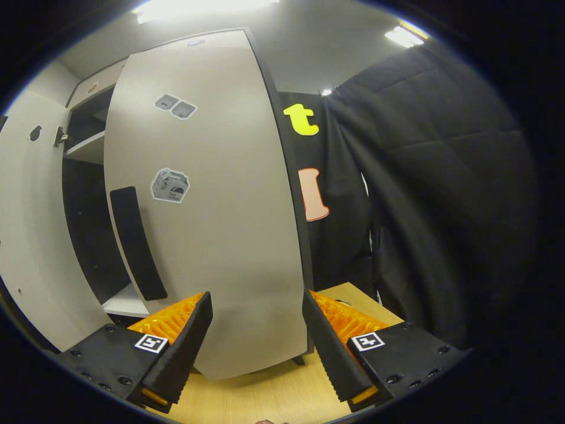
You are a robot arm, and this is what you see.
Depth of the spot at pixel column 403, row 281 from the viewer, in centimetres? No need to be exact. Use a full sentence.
The spot at pixel column 403, row 281 lies at roughly 78 centimetres from the camera.
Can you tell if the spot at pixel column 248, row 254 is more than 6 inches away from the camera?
Yes
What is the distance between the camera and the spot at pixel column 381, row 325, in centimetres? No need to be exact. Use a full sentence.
From where the picture was taken, the spot at pixel column 381, row 325 is about 8 centimetres away.
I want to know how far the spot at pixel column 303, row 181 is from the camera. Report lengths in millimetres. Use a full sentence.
The z-distance from the camera to the spot at pixel column 303, row 181 is 977 millimetres.
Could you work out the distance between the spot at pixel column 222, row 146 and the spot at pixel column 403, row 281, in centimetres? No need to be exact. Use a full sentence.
The actual distance between the spot at pixel column 222, row 146 and the spot at pixel column 403, row 281 is close to 104 centimetres.
